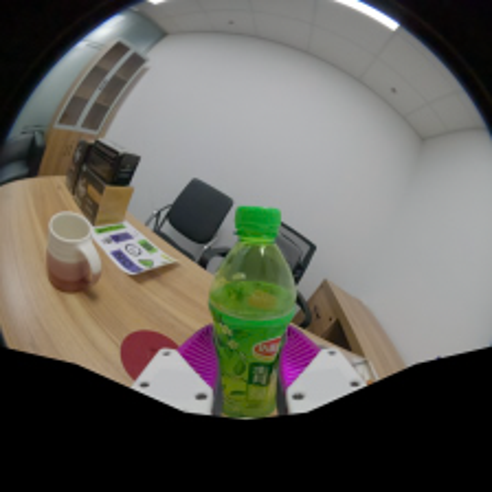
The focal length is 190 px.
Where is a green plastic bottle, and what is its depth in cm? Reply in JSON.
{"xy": [251, 308], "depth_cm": 9.0}
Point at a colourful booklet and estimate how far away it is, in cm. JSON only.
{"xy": [130, 251], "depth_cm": 33.2}
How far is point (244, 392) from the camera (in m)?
0.105
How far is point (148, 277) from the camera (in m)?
0.307
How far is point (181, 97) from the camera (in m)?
1.396
